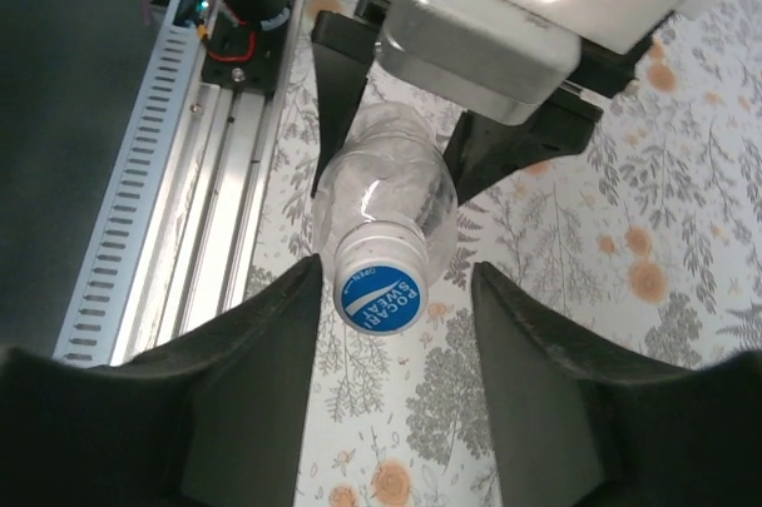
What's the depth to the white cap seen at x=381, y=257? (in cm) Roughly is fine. 15 cm
